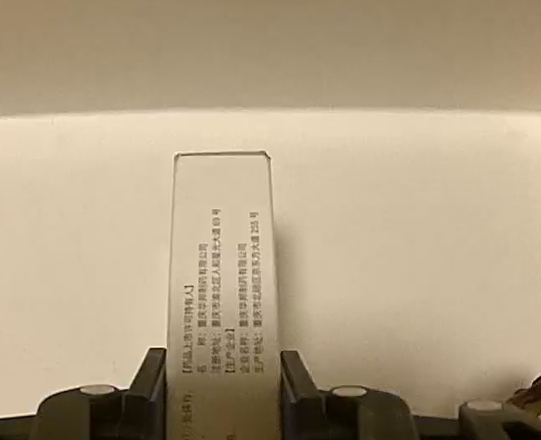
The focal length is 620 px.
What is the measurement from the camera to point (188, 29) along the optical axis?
227mm

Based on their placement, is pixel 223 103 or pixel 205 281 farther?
pixel 223 103

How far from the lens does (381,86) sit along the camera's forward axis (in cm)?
27.4

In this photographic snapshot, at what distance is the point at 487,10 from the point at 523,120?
0.294ft

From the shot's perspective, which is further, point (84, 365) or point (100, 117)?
point (100, 117)

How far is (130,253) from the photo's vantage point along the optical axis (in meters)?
0.241

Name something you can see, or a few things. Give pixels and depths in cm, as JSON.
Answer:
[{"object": "carton", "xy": [222, 269], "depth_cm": 14.9}]

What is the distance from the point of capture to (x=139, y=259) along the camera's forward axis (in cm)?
24.0

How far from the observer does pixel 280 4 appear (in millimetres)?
221

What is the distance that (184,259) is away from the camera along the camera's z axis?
0.488ft

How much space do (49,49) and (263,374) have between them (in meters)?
0.159

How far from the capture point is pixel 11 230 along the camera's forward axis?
237 mm

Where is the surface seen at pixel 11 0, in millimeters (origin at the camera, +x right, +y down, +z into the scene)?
(-92, -79, 199)

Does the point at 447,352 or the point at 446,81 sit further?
the point at 446,81

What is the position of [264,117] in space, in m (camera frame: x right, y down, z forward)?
(-0.002, -0.046, 0.279)

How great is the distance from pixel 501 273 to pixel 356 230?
7.0cm

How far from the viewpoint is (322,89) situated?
0.887 ft

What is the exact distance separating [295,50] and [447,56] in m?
0.068
